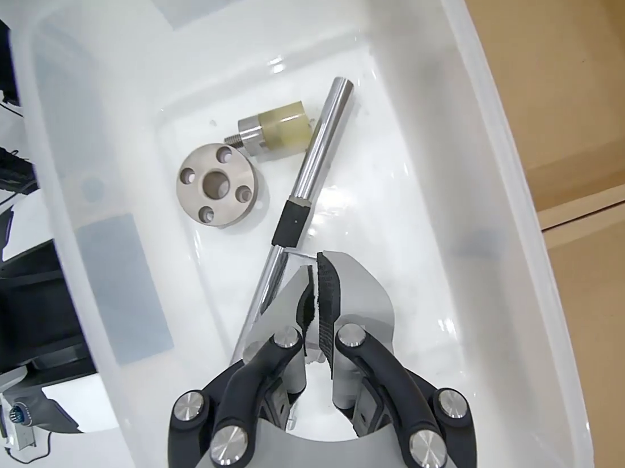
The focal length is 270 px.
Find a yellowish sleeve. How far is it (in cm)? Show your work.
Pixel: (275, 131)
Endpoints: (263, 137), (308, 123)
Apparent span = √((308 - 263)² + (137 - 123)²) = 47 px
Physical span ≈ 3.1 cm
Depth = focal length × physical span / apparent span = 270 × 3.1 / 47 = 17.8 cm
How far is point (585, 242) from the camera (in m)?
0.183
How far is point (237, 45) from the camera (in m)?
0.193
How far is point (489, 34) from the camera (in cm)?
18.0
